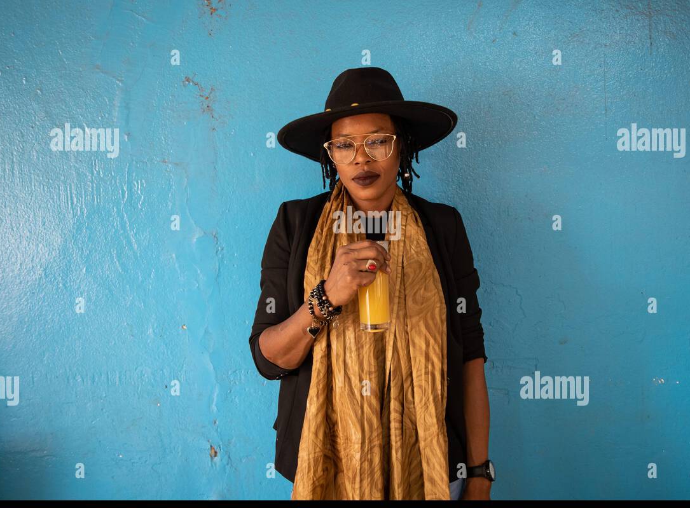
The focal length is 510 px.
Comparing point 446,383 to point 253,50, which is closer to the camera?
point 446,383

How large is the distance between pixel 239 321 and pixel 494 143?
1.20 metres

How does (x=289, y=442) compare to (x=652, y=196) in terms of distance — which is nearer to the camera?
(x=289, y=442)

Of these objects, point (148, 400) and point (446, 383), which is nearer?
point (446, 383)

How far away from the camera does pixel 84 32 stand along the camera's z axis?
2010 millimetres

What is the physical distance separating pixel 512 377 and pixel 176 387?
4.26 feet

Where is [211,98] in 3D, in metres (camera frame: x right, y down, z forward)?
(-0.51, -0.60, 1.99)

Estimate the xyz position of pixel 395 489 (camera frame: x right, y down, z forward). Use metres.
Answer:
(0.14, 0.67, 1.45)

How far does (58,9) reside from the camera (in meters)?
2.02

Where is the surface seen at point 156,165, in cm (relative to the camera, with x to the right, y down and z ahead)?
(-73, -34, 200)

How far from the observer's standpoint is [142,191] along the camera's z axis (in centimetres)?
201

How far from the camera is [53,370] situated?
2.04 metres

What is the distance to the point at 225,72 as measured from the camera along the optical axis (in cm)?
198

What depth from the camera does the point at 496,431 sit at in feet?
6.40

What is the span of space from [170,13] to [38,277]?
114 cm

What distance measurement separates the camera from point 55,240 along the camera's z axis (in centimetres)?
203

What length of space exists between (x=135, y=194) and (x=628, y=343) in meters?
1.99

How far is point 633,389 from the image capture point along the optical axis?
192 cm

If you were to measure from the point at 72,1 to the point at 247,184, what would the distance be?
0.97m

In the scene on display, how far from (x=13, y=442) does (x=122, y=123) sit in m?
1.31

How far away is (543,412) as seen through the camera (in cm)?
195
